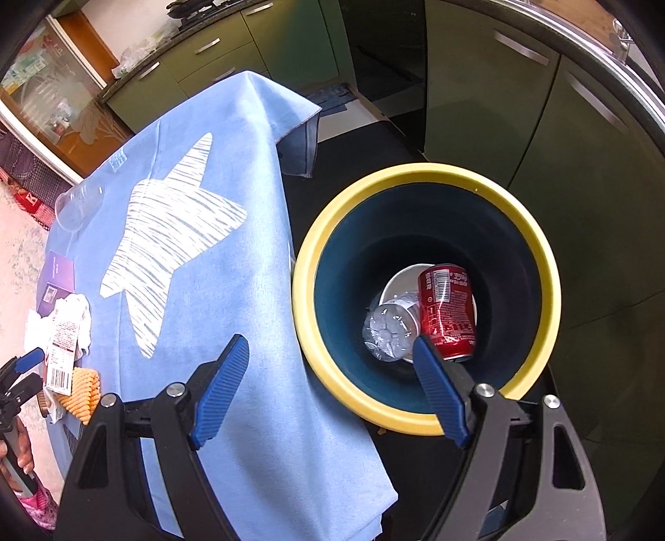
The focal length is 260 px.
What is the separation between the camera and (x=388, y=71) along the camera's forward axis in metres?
0.74

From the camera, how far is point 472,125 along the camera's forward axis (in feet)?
1.73

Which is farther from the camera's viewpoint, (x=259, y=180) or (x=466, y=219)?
(x=466, y=219)

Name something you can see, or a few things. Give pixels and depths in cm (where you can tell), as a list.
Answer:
- crushed clear bottle [389, 333]
- red can [447, 316]: 25.3 cm
- yellow-rimmed bin [540, 258]: 16.6 cm

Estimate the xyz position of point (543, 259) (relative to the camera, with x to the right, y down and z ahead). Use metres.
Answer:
(0.184, -0.012, 0.164)

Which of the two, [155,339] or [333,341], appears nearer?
[155,339]

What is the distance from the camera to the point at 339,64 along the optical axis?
3.739 feet

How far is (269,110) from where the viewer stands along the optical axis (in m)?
0.28

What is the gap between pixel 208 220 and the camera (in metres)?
0.19

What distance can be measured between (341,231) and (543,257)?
19.0 centimetres

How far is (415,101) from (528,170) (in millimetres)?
514

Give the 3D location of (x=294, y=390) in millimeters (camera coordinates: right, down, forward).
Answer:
(-22, 71, 143)

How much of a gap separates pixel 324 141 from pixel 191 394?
1.28 metres

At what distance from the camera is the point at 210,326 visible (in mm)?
156

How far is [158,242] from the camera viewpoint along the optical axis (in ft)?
0.65

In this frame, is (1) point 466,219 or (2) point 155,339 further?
(1) point 466,219

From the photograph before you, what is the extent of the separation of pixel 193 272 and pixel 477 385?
19.0cm

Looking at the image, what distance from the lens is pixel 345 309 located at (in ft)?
0.91
